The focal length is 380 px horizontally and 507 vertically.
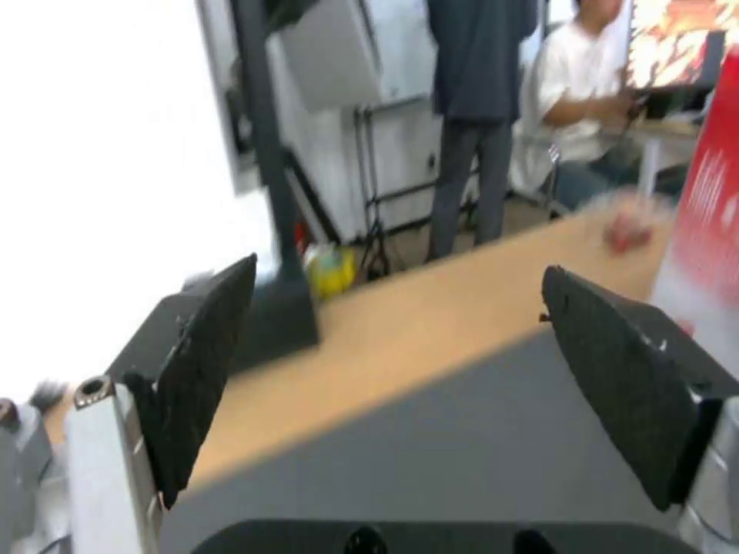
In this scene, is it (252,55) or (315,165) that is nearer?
(252,55)

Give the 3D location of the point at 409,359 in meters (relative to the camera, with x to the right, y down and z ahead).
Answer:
(0.059, 0.089, 0.552)

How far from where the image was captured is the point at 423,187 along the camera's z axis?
3074 mm

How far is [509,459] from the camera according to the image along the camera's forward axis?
39.9 centimetres

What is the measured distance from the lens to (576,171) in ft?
5.871

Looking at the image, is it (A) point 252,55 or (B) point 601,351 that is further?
(A) point 252,55

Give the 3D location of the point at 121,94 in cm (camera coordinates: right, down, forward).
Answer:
(-35.0, -19.6, 52.5)

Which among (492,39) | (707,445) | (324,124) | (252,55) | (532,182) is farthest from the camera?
(324,124)

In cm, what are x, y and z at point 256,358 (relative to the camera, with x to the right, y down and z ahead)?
(-16.7, 8.8, 55.9)

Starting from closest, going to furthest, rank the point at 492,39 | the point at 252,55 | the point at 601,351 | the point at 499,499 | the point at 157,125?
the point at 601,351 → the point at 499,499 → the point at 157,125 → the point at 252,55 → the point at 492,39

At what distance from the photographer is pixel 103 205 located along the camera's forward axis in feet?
1.817

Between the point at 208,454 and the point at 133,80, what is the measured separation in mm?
402

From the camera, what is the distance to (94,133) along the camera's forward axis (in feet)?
1.729

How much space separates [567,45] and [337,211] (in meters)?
1.767

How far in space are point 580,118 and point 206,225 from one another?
1825mm

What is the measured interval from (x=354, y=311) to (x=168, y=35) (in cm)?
42.6

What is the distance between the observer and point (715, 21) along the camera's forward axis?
122.4 cm

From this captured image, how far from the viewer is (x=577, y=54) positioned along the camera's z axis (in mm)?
1856

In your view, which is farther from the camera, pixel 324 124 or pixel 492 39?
pixel 324 124

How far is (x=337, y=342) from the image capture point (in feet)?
2.008

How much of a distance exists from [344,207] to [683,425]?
301.1 centimetres

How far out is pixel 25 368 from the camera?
0.577 m

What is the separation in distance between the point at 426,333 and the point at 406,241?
242.9cm
